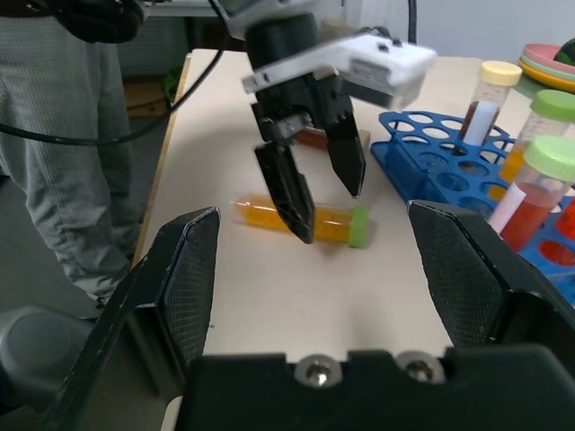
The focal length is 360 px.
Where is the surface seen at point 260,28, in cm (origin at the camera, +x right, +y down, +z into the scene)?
(-1.4, -10.9, 20.8)

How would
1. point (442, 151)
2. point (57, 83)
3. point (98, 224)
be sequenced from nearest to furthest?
point (442, 151), point (57, 83), point (98, 224)

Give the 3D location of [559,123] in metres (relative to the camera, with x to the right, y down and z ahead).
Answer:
(0.208, -0.069, 0.267)

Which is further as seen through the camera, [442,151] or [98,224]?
[98,224]

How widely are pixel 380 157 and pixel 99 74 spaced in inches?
25.22

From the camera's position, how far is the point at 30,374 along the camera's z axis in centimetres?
31.5

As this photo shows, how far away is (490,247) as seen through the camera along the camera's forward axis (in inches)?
2.70

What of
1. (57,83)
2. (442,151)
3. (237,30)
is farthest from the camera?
(57,83)

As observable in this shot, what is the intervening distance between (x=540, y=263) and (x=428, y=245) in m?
0.204

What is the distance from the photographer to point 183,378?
6.8cm

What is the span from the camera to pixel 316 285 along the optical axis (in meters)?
0.256

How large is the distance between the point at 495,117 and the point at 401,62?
0.222 m

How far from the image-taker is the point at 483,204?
0.277m

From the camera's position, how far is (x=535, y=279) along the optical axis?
0.061m

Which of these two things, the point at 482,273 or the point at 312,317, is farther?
the point at 312,317

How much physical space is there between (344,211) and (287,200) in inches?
3.10

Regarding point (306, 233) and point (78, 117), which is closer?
point (306, 233)

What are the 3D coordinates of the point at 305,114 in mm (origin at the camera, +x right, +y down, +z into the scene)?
(14, -62, 222)

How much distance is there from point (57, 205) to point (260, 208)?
2.237 ft

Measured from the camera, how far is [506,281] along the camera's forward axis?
6.2cm

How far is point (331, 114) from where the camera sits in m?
0.221

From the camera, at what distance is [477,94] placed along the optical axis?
332mm

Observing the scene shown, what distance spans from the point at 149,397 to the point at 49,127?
0.735m
